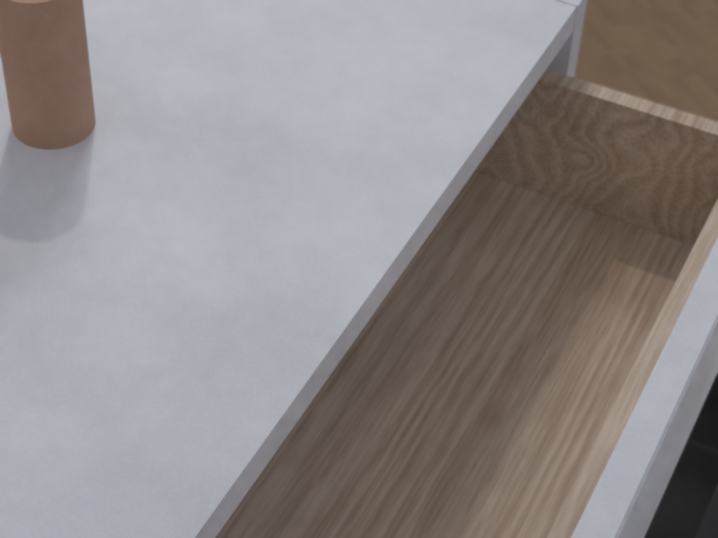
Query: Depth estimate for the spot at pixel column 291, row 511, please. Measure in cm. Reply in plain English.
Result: It's roughly 51.4 centimeters from the lens.
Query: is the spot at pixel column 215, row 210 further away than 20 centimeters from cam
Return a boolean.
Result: true
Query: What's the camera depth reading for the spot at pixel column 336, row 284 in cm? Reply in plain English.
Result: Its depth is about 47.4 centimeters.
